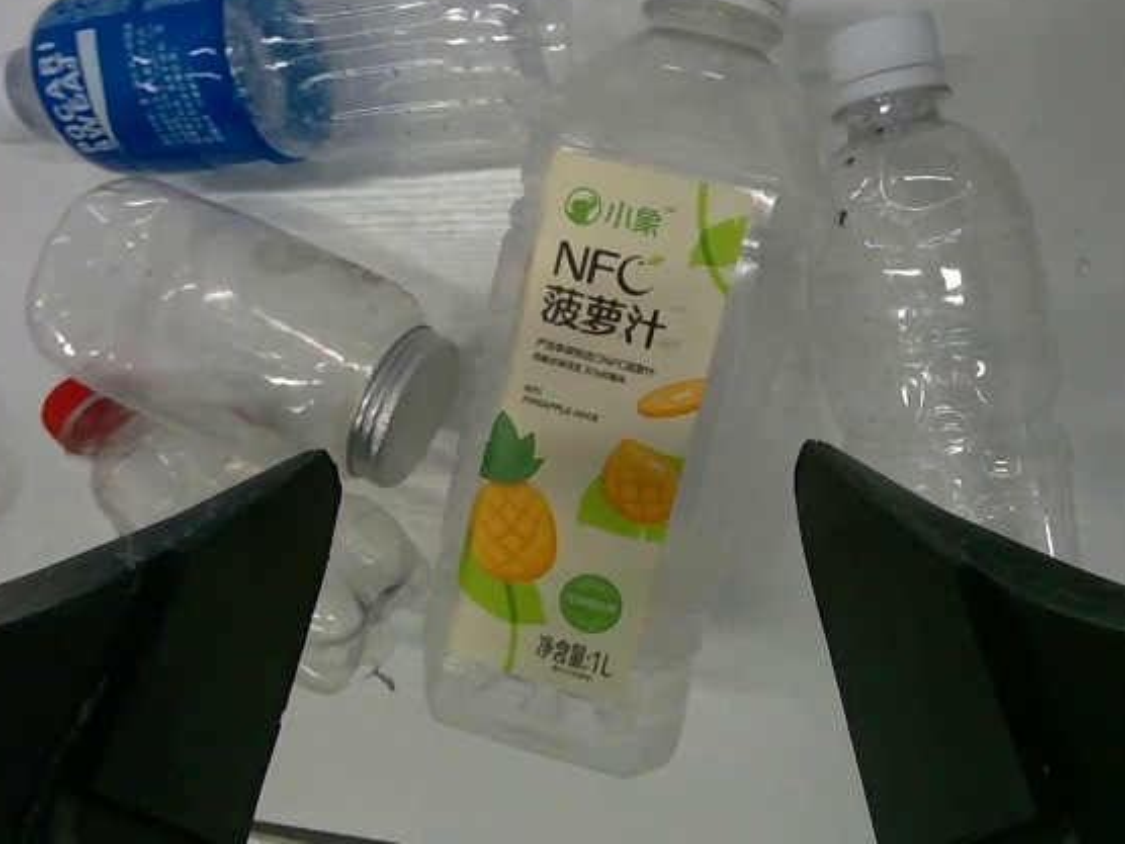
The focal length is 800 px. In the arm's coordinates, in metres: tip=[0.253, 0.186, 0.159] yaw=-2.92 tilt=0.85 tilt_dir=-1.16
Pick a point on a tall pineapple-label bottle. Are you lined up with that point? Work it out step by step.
Tall pineapple-label bottle: at (630, 379)
Going straight down, the gripper lands at: (617, 430)
Error right in the image ≈ 0.003 m
Error up in the image ≈ 0.013 m
Image right, in the arm's axes = (cos(yaw), sin(yaw)) = (cos(-2.92), sin(-2.92)) = (-0.976, -0.220)
Image up, in the arm's axes = (-sin(yaw), cos(yaw)) = (0.220, -0.976)
Move = error right * image right + error up * image up = 0.003 * (-0.976, -0.220) + 0.013 * (0.220, -0.976) = (0.000, -0.013) m
New position = tip + move = (0.253, 0.186) + (0.000, -0.013) = (0.253, 0.173) m
Length of the move = sqrt(0.000^2 + (-0.013)^2) = 0.013 m
Lined up (within 0.02 m)? 0.013 < 0.02, so yes
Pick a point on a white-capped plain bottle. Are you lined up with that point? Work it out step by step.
White-capped plain bottle: at (943, 318)
Going straight down, the gripper lands at: (617, 430)
Error right in the image ≈ 0.085 m
Error up in the image ≈ 0.027 m
Image right, in the arm's axes = (cos(yaw), sin(yaw)) = (cos(-2.92), sin(-2.92)) = (-0.976, -0.220)
Image up, in the arm's axes = (-sin(yaw), cos(yaw)) = (0.220, -0.976)
Move = error right * image right + error up * image up = 0.085 * (-0.976, -0.220) + 0.027 * (0.220, -0.976) = (-0.077, -0.045) m
New position = tip + move = (0.253, 0.186) + (-0.077, -0.045) = (0.176, 0.141) m
Length of the move = sqrt((-0.077)^2 + (-0.045)^2) = 0.089 m
Lined up (within 0.02 m)? 0.089 >= 0.02, so no
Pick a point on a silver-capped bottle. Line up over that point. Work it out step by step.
Silver-capped bottle: at (245, 339)
Going straight down, the gripper lands at: (617, 430)
Error right in the image ≈ -0.125 m
Error up in the image ≈ 0.023 m
Image right, in the arm's axes = (cos(yaw), sin(yaw)) = (cos(-2.92), sin(-2.92)) = (-0.976, -0.220)
Image up, in the arm's axes = (-sin(yaw), cos(yaw)) = (0.220, -0.976)
Move = error right * image right + error up * image up = -0.125 * (-0.976, -0.220) + 0.023 * (0.220, -0.976) = (0.127, 0.005) m
New position = tip + move = (0.253, 0.186) + (0.127, 0.005) = (0.380, 0.191) m
Length of the move = sqrt(0.127^2 + 0.005^2) = 0.127 m
Lined up before moving (within 0.02 m)? 0.127 >= 0.02, so no
